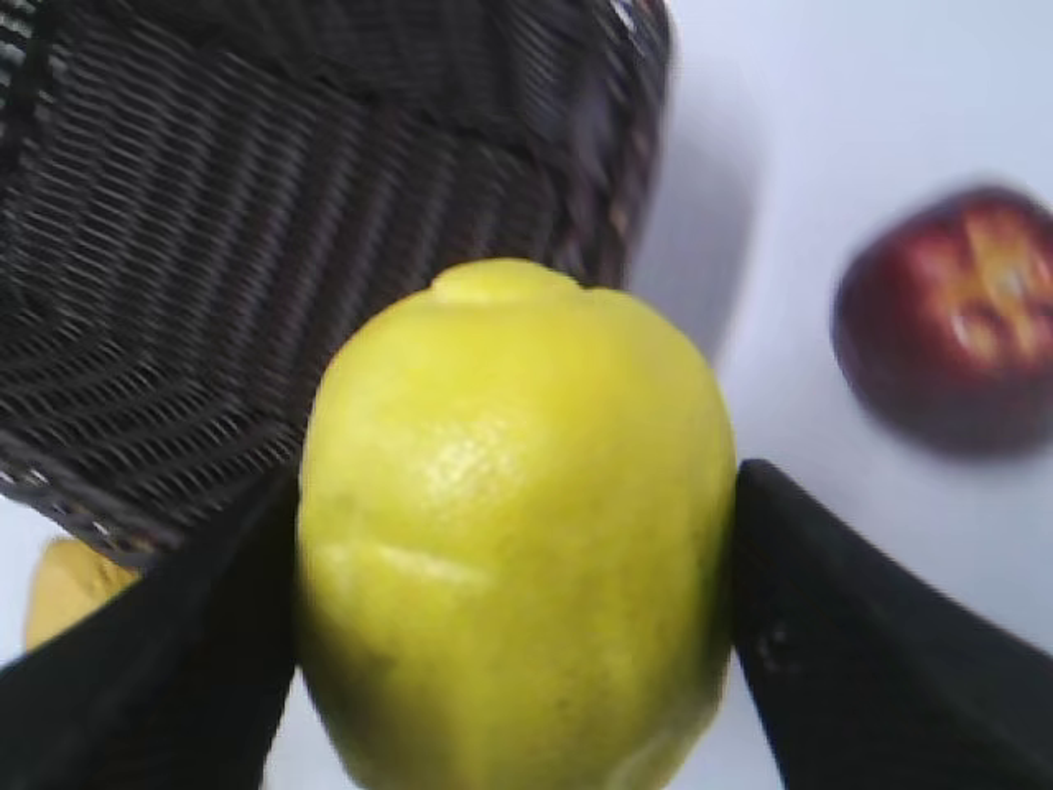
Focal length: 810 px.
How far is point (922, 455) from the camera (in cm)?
26.3
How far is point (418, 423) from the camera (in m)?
0.089
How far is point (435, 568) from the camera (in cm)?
8.6
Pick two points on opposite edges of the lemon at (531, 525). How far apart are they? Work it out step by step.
True size: about 5.5 cm
Endpoints: (298, 525), (731, 525)
Size in the image = 731 - 298 = 433 px
